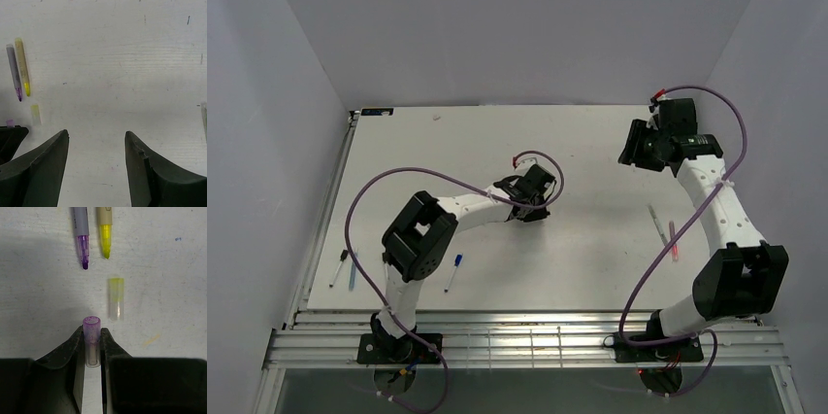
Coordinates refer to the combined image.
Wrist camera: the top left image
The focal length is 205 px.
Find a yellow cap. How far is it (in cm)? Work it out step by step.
Pixel: (35, 114)
Endpoints: (34, 104), (37, 125)
Apparent size = √((37 − 34)² + (125 − 104)²) = 21 px
Physical size ≈ 4.1 cm
Depth = focal length × physical size / apparent size = 205 × 4.1 / 21 = 40.0 cm
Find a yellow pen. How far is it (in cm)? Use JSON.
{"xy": [23, 73], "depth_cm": 36.9}
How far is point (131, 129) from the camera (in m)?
0.342
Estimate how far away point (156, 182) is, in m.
0.067
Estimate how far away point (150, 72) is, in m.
0.319
